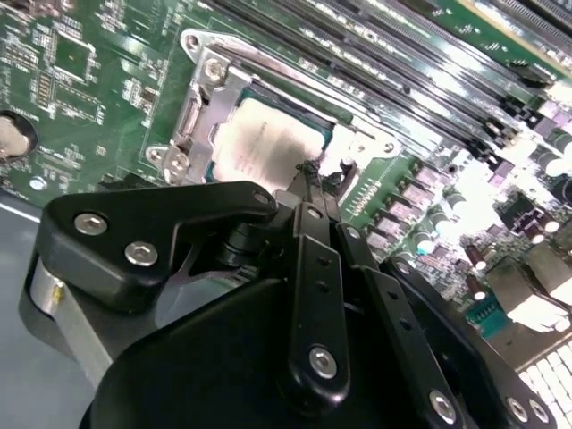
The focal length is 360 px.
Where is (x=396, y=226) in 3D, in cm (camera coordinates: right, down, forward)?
(5.5, 0.7, 17.5)

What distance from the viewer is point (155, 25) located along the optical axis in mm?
140

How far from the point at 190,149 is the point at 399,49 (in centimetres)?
9.7

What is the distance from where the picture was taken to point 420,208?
0.175 m

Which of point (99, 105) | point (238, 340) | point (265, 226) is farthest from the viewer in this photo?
point (99, 105)

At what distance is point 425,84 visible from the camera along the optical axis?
0.142m

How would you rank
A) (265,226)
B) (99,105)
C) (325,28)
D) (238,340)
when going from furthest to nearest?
(99,105) > (325,28) > (265,226) > (238,340)

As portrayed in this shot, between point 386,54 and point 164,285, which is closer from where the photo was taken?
point 164,285

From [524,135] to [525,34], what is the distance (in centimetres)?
3.7

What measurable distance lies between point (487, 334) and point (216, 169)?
179mm

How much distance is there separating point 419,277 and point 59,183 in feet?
0.589

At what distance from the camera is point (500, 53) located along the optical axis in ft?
0.404

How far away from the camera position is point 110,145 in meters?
0.170

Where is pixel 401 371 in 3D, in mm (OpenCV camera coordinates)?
(23, 31, 69)

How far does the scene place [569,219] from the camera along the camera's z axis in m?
0.171

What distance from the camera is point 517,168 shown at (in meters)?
0.161

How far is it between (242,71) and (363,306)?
3.99 inches

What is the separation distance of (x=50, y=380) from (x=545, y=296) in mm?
226

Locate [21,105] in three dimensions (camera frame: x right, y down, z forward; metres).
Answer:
(-0.122, -0.050, 0.162)

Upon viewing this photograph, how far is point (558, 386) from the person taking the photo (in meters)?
0.162

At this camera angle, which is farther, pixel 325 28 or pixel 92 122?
pixel 92 122

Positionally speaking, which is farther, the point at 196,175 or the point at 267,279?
the point at 196,175

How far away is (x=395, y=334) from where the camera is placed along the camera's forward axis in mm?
77
